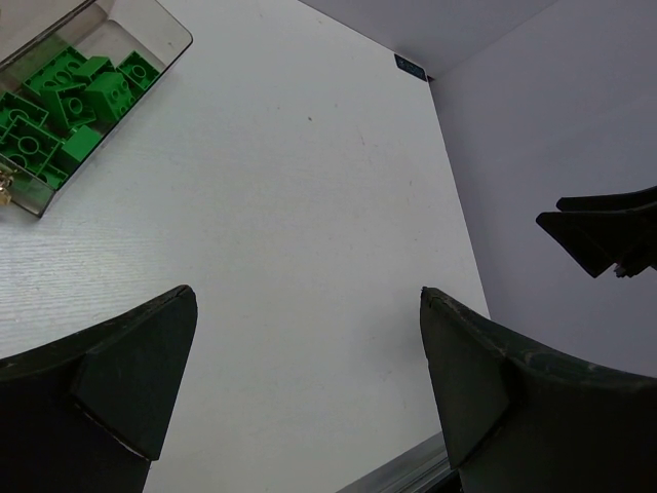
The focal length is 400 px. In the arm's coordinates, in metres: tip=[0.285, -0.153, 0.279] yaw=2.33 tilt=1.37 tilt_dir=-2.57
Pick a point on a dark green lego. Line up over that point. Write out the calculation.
Dark green lego: pixel (110, 97)
Spot straight below the gripper: (99, 365)
Gap right in the image ≈ -0.053 m (measured parallel to the ground, though from here the point appears right of the landing spot)
Gap up in the image ≈ 0.214 m
Image right, in the arm's axes = (cos(yaw), sin(yaw)) = (cos(2.33), sin(2.33)) = (-0.688, 0.725)
Image up, in the arm's axes = (-sin(yaw), cos(yaw)) = (-0.725, -0.688)
Move = gap right * image right + gap up * image up = -0.053 * (-0.688, 0.725) + 0.214 * (-0.725, -0.688) = (-0.119, -0.186) m
Goal = tip + move = (0.285, -0.153) + (-0.119, -0.186) = (0.166, -0.339) m
Distance to move = sqrt((-0.119)^2 + (-0.186)^2) = 0.221 m
Lined up already (within 0.02 m)? 0.221 >= 0.02, so no
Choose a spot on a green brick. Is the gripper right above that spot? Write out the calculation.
Green brick: pixel (97, 66)
Spot straight below the gripper: (99, 365)
Gap right in the image ≈ -0.068 m
Gap up in the image ≈ 0.248 m
Image right, in the arm's axes = (cos(yaw), sin(yaw)) = (cos(2.33), sin(2.33)) = (-0.688, 0.725)
Image up, in the arm's axes = (-sin(yaw), cos(yaw)) = (-0.725, -0.688)
Move = gap right * image right + gap up * image up = -0.068 * (-0.688, 0.725) + 0.248 * (-0.725, -0.688) = (-0.133, -0.220) m
Goal = tip + move = (0.285, -0.153) + (-0.133, -0.220) = (0.152, -0.373) m
Distance to move = sqrt((-0.133)^2 + (-0.220)^2) = 0.257 m
Lined up (within 0.02 m)? 0.257 >= 0.02, so no
